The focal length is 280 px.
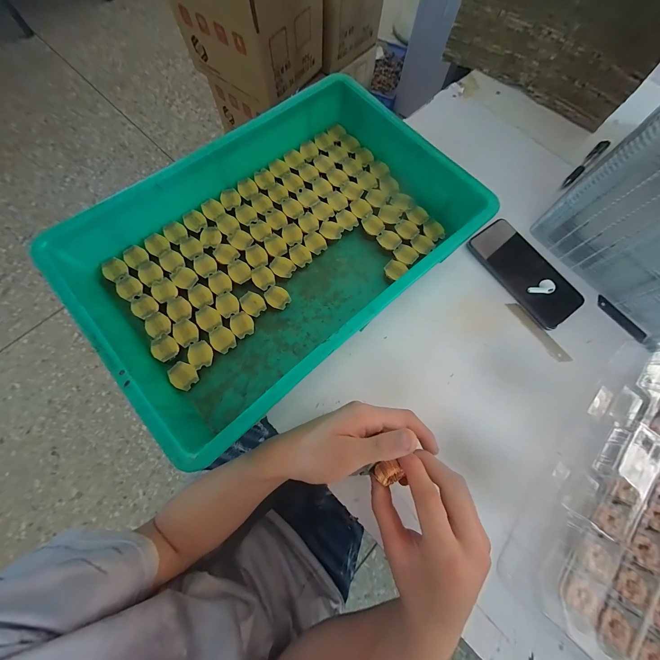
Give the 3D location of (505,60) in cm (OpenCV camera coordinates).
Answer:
(29.7, -45.6, 47.0)

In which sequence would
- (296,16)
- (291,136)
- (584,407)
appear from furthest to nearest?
(296,16) > (291,136) > (584,407)

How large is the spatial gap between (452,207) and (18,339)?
1600mm

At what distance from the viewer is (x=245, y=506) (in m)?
0.291

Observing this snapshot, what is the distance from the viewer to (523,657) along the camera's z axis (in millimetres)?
262

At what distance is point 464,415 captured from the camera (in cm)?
33.7

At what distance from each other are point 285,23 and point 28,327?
1410 mm

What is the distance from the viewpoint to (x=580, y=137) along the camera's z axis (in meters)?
0.472

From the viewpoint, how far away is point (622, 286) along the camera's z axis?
0.364 meters

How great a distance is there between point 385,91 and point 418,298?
1.648 m

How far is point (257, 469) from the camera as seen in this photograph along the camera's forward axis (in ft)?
0.840

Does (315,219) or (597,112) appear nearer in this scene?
(315,219)

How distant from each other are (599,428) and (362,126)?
1.581 ft

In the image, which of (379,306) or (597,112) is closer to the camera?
(379,306)

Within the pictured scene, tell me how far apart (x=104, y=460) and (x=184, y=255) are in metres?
1.040

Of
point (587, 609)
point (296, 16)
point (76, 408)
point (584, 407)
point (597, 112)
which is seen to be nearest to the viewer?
point (587, 609)

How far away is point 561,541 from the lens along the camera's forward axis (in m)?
0.281

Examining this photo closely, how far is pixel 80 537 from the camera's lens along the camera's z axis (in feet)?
0.933

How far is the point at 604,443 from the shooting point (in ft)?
0.988

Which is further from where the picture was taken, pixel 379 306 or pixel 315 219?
pixel 315 219

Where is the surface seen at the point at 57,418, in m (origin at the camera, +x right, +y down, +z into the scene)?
(-1.003, 0.327, 1.023)

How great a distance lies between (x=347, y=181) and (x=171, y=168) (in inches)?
8.62

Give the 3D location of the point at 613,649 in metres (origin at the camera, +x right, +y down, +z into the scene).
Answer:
(0.240, 0.271, 0.235)
